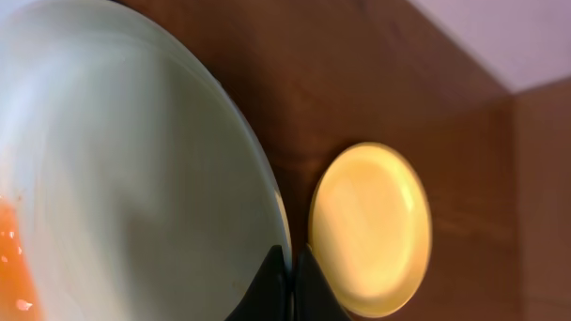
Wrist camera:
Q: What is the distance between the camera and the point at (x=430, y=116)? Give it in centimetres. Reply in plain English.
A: In camera coordinates, the point at (x=430, y=116) has a depth of 42.5 centimetres.
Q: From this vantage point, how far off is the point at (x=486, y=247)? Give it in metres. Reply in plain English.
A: The point at (x=486, y=247) lies at roughly 0.448 metres from the camera.
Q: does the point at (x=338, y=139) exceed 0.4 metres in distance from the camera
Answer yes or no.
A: no
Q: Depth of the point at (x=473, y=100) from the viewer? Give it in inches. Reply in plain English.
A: The range from the camera to the point at (x=473, y=100) is 19.3 inches.
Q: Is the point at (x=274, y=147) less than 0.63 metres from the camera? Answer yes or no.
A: yes
